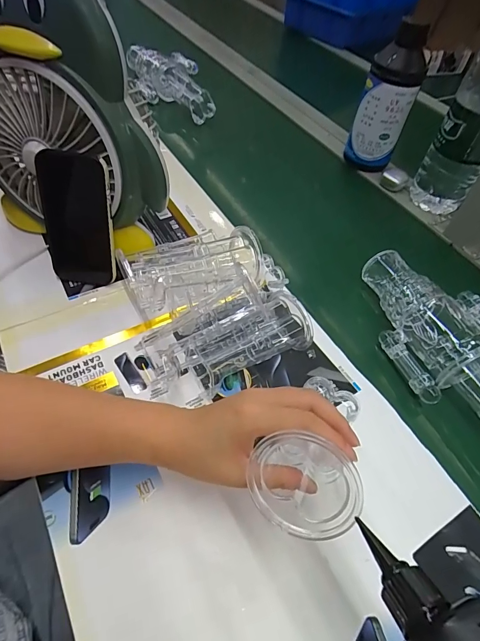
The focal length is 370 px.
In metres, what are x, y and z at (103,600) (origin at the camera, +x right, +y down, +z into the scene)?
(-0.103, 0.213, 0.281)

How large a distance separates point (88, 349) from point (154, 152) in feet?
0.77

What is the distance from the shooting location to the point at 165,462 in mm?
281

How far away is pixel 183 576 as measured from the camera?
0.30 metres

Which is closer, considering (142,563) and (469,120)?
(142,563)

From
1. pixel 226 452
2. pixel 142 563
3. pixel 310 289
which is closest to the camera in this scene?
pixel 226 452

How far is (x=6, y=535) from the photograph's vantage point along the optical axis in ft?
1.32

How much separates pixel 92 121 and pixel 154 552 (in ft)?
1.33

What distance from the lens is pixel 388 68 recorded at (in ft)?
1.79

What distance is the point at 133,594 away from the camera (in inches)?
11.27

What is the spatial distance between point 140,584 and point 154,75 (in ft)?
2.93

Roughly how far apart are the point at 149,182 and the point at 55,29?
0.16 m

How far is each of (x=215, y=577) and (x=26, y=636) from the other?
19.2cm

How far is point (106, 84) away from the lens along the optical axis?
465 millimetres

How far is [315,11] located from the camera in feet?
3.42

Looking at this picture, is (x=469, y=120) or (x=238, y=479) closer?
(x=238, y=479)

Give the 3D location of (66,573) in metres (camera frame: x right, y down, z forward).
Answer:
(-0.136, 0.198, 0.290)

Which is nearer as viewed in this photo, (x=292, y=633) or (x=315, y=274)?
(x=292, y=633)

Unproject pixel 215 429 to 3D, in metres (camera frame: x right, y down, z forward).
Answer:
(-0.018, 0.078, 0.267)

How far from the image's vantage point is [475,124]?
1.691ft

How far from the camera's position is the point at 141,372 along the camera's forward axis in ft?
1.32

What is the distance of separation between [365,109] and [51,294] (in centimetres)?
56.5

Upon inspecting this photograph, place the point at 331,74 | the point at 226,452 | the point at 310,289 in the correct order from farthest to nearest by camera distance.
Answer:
the point at 331,74, the point at 310,289, the point at 226,452
